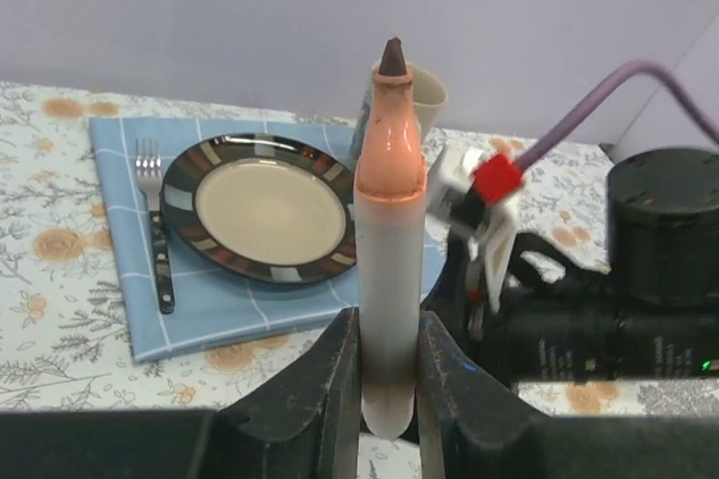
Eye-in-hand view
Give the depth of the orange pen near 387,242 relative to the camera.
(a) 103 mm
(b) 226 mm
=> a
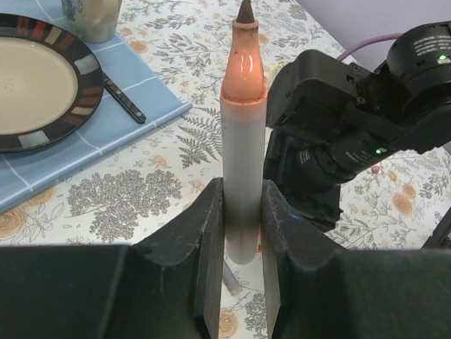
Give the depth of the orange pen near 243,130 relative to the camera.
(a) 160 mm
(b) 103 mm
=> b
